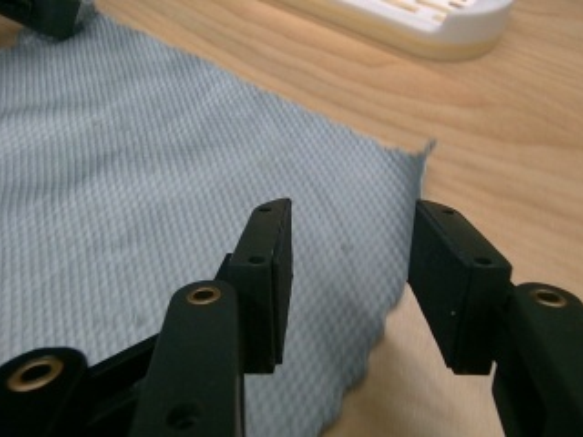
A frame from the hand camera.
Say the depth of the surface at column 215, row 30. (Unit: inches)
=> 8.8 in
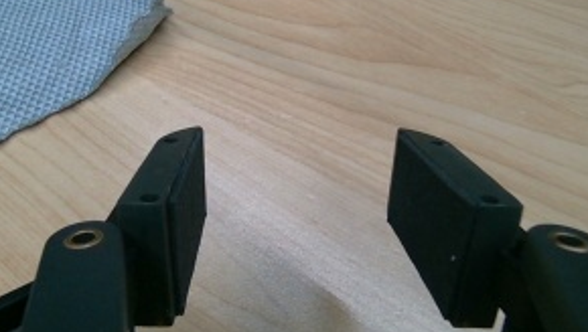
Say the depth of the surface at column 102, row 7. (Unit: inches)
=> 7.5 in
